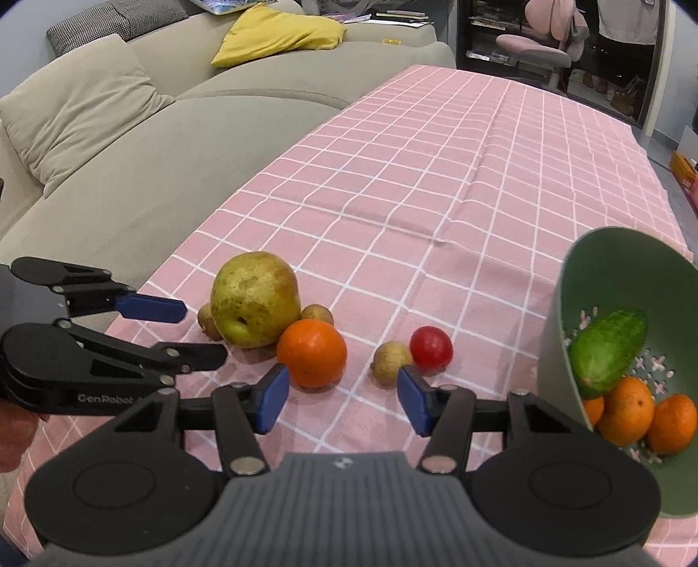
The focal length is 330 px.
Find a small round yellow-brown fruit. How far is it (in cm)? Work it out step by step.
Position in the image: (391, 355)
Opposite edges: (376, 380), (404, 344)
Size in pixels = √((404 − 376)² + (380 − 344)²) = 46 px
Real size ≈ 2.8 cm
Depth = focal length × real size ÷ size in pixels = 330 × 2.8 ÷ 46 = 20.1 cm
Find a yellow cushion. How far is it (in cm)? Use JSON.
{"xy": [262, 32], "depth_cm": 85.9}
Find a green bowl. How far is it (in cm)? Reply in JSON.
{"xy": [614, 268], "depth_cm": 18.3}
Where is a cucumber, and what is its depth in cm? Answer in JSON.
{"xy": [607, 347], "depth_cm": 11.8}
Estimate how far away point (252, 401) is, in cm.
9.6
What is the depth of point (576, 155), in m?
0.388
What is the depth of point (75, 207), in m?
0.402
